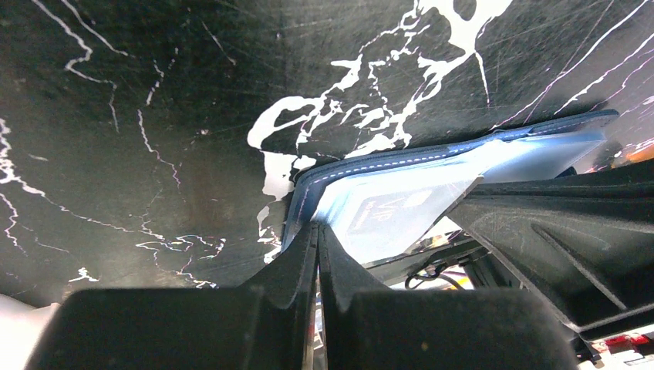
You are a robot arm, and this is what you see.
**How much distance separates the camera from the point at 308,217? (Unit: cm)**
around 13.3 cm

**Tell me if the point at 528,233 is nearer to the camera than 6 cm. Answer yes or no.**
no

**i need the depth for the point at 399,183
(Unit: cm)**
around 12.7 cm

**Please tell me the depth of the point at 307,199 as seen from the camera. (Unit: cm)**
around 11.9 cm

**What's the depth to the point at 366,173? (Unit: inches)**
around 4.6 in

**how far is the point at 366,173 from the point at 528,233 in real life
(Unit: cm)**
around 8.4 cm

